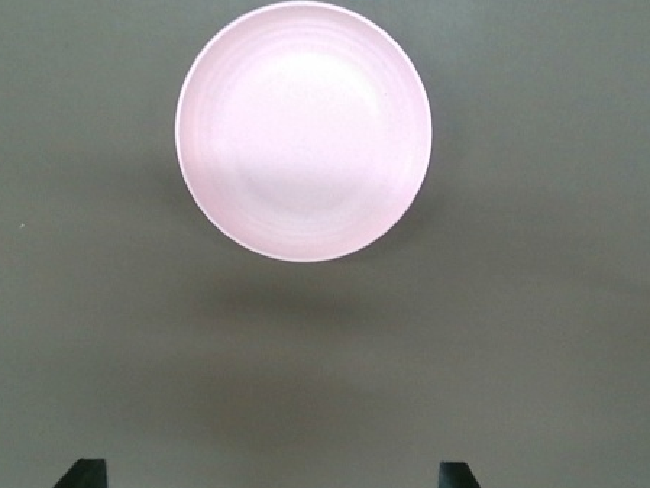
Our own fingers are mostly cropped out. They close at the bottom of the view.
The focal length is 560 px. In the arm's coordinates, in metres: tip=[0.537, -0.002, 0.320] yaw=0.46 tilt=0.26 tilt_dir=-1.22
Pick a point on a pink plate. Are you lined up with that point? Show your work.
Pink plate: pixel (303, 113)
Where the gripper would land: (307, 204)
Gap right in the image ≈ -0.003 m
Gap up in the image ≈ 0.074 m
Image right, in the arm's axes = (cos(yaw), sin(yaw)) = (cos(0.46), sin(0.46)) = (0.896, 0.444)
Image up, in the arm's axes = (-sin(yaw), cos(yaw)) = (-0.444, 0.896)
Move = gap right * image right + gap up * image up = -0.003 * (0.896, 0.444) + 0.074 * (-0.444, 0.896) = (-0.036, 0.065) m
New position = tip + move = (0.537, -0.002) + (-0.036, 0.065) = (0.501, 0.063) m
Length of the move = sqrt((-0.036)^2 + 0.065^2) = 0.074 m
Lined up (within 0.02 m)? 0.074 >= 0.02, so no
